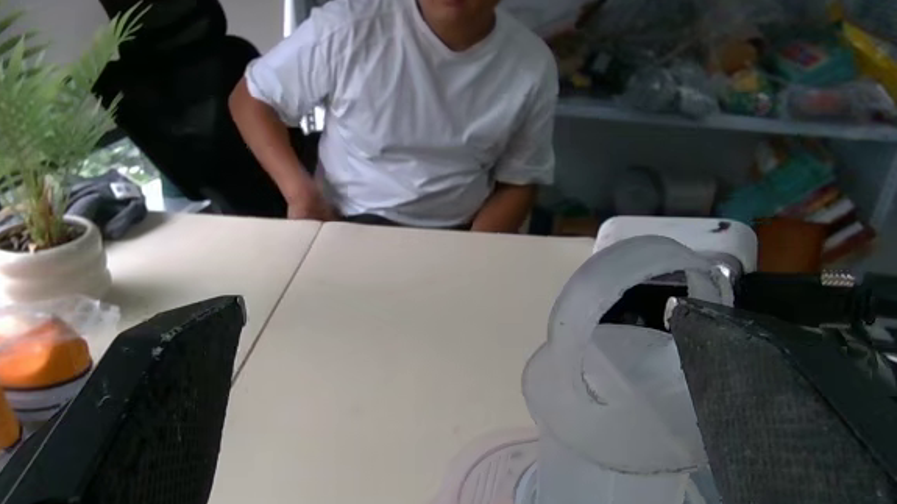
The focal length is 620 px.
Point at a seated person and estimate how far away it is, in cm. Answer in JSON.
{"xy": [421, 102], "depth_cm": 94.6}
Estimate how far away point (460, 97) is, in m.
0.950
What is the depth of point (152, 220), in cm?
78.4
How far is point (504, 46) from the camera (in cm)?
93.9
